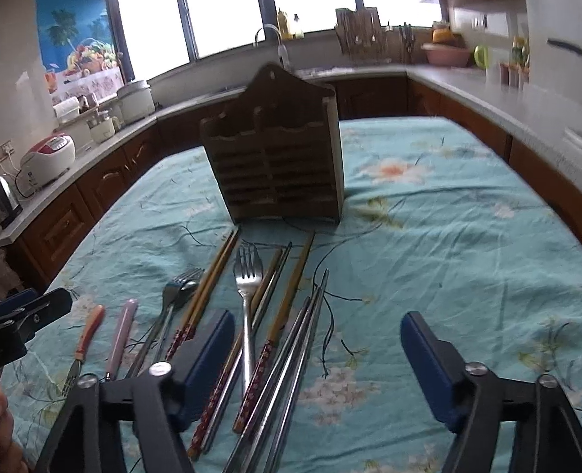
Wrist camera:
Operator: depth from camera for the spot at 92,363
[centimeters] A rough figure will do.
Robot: around 20 cm
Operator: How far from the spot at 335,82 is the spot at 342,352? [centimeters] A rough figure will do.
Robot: around 125 cm
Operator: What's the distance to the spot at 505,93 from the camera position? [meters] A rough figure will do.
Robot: around 0.55 m
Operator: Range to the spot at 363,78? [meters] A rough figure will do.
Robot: around 1.10 m
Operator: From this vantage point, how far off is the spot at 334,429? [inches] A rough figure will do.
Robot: around 5 in
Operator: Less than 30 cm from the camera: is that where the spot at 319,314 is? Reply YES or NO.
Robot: YES
